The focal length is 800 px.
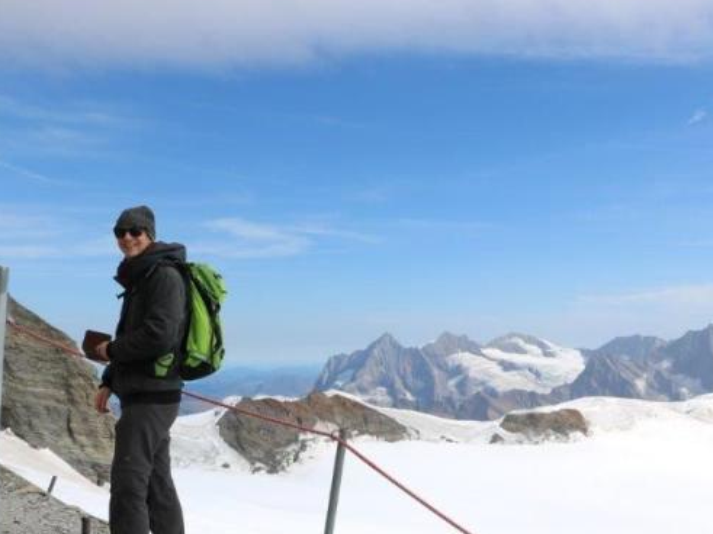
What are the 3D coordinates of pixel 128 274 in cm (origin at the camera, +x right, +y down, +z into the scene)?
(-137, 5, 491)

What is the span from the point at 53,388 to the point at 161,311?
460 inches

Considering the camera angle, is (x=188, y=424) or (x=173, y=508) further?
(x=188, y=424)

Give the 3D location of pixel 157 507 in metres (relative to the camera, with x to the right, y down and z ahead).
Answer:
(-1.27, 1.55, 5.16)

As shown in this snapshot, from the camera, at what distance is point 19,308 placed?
1599 centimetres

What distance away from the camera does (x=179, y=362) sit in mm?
4876

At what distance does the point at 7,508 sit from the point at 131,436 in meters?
3.24

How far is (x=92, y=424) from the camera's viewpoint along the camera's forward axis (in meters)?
15.2

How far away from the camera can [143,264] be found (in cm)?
485

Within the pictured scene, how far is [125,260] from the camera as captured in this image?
16.3 ft

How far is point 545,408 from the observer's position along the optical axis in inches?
1437

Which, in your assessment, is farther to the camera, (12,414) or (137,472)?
(12,414)

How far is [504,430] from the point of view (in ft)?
110

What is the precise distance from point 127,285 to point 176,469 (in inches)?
759

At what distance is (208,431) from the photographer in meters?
27.9

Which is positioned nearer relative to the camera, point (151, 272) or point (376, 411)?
point (151, 272)

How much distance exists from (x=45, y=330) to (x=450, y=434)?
2226 centimetres

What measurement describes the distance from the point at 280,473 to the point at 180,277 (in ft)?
72.1

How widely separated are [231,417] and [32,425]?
12405 mm

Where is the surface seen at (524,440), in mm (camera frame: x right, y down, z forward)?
(6996, 7218, 32498)

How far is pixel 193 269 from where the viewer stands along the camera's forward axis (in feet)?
16.3

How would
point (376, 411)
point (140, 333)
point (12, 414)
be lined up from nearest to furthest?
point (140, 333), point (12, 414), point (376, 411)

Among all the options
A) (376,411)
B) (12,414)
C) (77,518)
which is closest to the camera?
(77,518)
